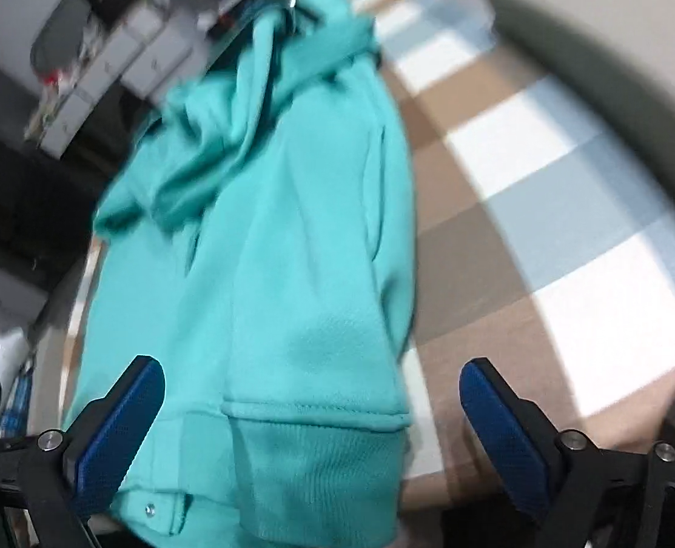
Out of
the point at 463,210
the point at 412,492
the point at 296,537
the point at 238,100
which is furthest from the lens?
the point at 238,100

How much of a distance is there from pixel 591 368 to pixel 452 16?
32.0 centimetres

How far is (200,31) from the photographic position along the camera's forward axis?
4.150 ft

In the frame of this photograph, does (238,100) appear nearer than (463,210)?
No

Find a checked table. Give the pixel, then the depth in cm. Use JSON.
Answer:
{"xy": [533, 209], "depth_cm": 16.9}

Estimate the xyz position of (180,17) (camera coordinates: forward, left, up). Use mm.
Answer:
(1249, 676, 1123)

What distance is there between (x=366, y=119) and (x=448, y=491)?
0.236 m

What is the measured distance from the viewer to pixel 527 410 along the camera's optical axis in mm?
84

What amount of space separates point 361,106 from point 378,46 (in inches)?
4.29

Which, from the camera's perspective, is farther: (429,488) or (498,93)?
(498,93)

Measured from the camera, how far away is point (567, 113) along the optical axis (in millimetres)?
176

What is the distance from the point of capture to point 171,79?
1.328 metres

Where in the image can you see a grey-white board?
(655, 33)

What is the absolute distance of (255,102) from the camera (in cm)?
30.9

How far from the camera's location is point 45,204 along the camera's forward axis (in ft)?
5.178

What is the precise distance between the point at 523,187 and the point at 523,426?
0.453ft

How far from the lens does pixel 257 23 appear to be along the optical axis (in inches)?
13.20

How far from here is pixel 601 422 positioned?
0.112m

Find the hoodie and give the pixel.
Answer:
(279,245)

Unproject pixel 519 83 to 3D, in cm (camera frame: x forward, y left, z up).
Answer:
(20.5, -12.4, 12.4)
